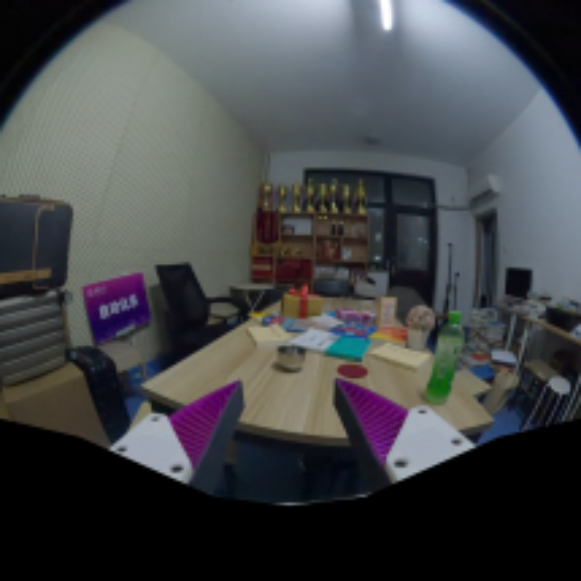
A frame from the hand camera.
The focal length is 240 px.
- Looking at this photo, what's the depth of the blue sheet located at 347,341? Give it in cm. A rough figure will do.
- 83 centimeters
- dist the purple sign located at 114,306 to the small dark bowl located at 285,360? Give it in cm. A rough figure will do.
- 143 centimeters
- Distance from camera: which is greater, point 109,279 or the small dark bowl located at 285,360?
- point 109,279
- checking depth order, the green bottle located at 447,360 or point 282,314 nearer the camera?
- the green bottle located at 447,360
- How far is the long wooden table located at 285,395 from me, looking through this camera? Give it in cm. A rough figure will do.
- 49 centimeters
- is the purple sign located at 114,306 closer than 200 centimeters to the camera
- yes
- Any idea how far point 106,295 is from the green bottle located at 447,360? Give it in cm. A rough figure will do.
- 182 centimeters
